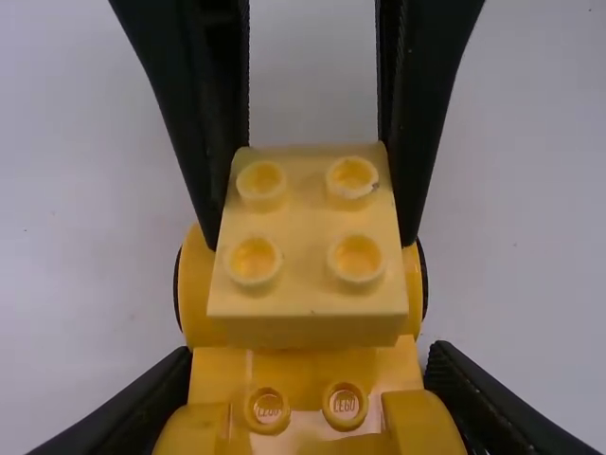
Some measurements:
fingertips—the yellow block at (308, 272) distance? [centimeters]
roughly 4.2 cm
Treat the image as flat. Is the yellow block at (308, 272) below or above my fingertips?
above
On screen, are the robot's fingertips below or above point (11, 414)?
above
